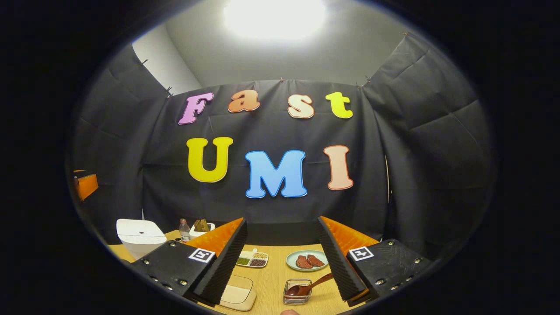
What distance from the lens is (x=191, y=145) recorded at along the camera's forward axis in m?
0.829

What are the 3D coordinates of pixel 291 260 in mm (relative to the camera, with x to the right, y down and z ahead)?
(52, 551, 503)

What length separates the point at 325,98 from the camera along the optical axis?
1014 millimetres

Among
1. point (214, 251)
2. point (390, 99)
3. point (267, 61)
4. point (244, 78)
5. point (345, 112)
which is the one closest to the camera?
point (214, 251)

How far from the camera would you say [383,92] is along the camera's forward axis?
70.2cm

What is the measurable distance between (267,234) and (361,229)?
0.613 meters

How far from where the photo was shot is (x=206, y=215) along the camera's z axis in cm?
74.3

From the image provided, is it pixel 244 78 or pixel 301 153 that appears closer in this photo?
pixel 301 153

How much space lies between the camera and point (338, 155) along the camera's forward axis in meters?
0.863

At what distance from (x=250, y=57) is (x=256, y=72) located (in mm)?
458

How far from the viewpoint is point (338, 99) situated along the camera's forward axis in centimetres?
99.5

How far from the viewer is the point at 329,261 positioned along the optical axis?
0.079 meters

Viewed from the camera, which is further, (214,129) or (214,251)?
(214,129)

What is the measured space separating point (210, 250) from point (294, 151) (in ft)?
2.725

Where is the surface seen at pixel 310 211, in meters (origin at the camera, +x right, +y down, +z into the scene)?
(0.181, 0.356, 0.775)

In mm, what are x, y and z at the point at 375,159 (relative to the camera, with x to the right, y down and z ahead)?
(638, -7, 790)

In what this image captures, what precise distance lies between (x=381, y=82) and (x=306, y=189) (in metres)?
1.072

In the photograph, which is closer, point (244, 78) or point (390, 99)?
point (390, 99)

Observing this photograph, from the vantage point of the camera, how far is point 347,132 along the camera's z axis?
90.9cm

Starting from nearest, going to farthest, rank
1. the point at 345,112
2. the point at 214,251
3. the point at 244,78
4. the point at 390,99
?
the point at 214,251
the point at 390,99
the point at 345,112
the point at 244,78

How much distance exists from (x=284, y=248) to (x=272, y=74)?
2.946 m

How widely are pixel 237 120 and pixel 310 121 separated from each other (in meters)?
0.520

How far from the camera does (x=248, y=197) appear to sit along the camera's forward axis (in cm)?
79.5
